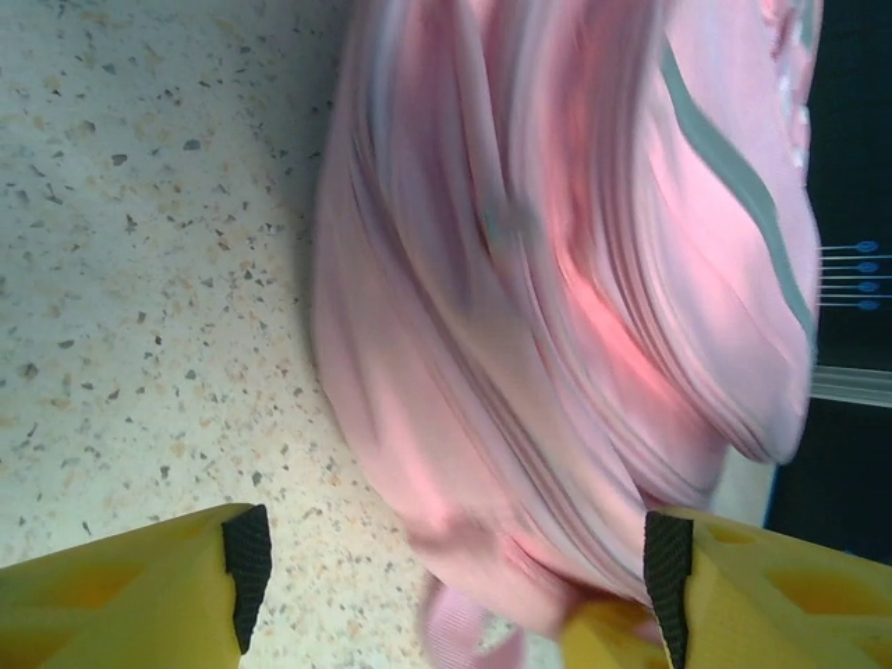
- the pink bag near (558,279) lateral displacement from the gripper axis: right by 25 mm
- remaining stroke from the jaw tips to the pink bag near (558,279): 57 mm
